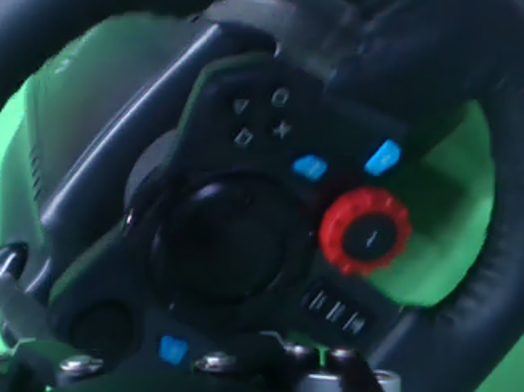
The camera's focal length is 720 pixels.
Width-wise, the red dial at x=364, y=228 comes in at 3.6 centimetres.
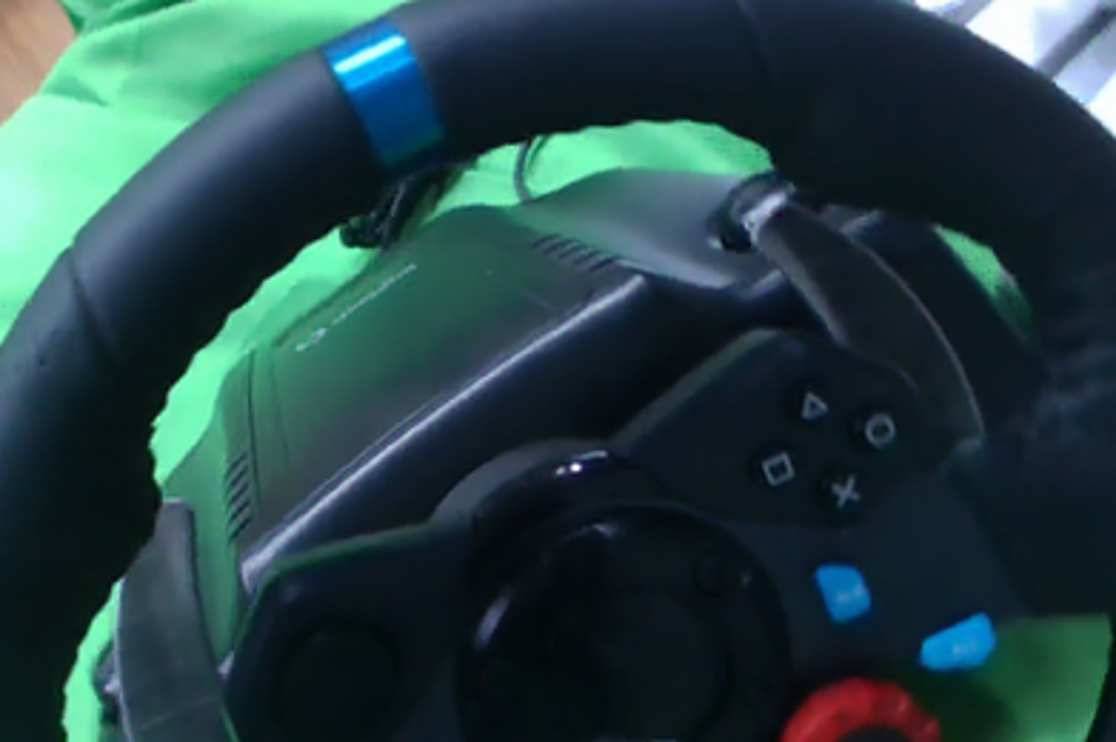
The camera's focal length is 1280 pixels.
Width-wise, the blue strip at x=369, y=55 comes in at 1.2 centimetres.
